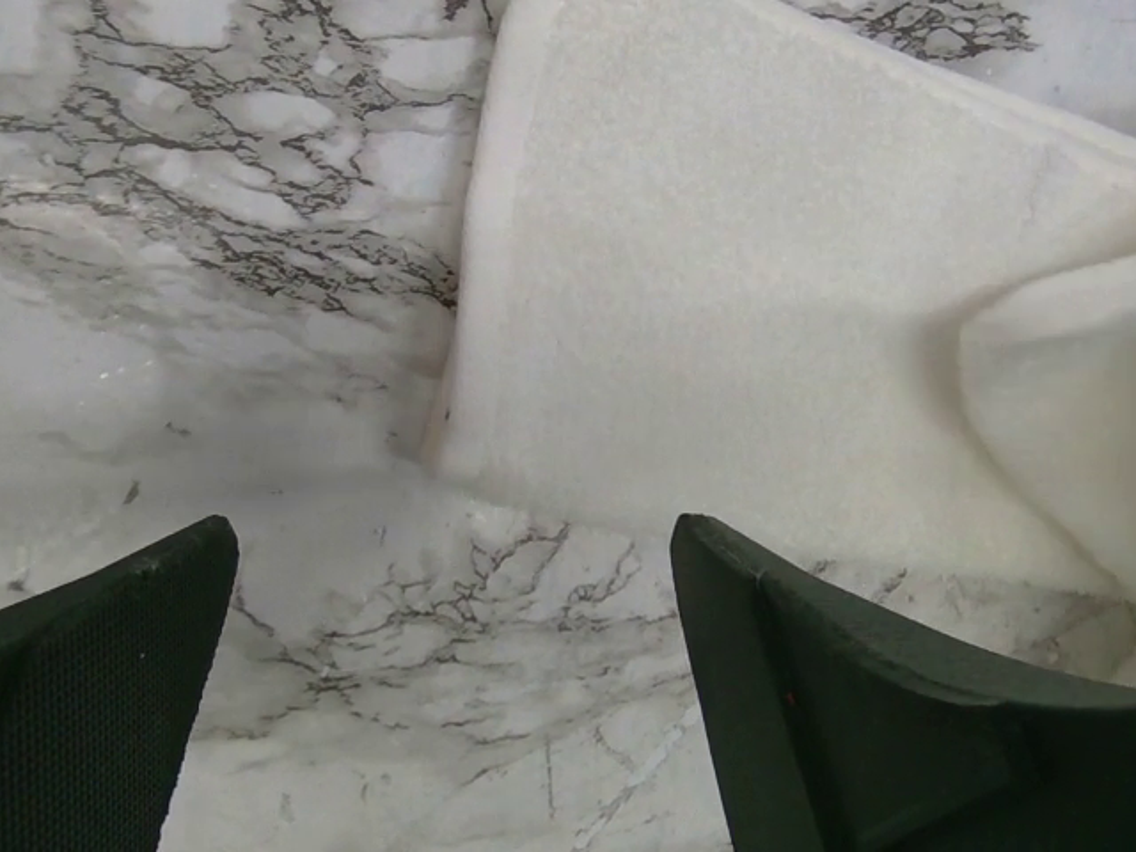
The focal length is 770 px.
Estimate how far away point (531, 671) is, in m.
0.239
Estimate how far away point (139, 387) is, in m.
0.188
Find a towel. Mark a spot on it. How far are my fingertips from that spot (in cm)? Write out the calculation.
Where the fingertips would meet: at (452, 531), depth: about 14.9 cm
Towel: at (845, 309), depth: about 24.5 cm
Ahead = object depth - fingertip depth = 24.5 - 14.9 = 9.6 cm
Right of the fingertips: about 12.1 cm
Down from the fingertips: about -5.9 cm
Total distance = sqrt(ahead^2 + right^2 + down^2) = sqrt(9.6^2 + 12.1^2 + (-5.9)^2) = 16.5 cm
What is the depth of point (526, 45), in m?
0.198
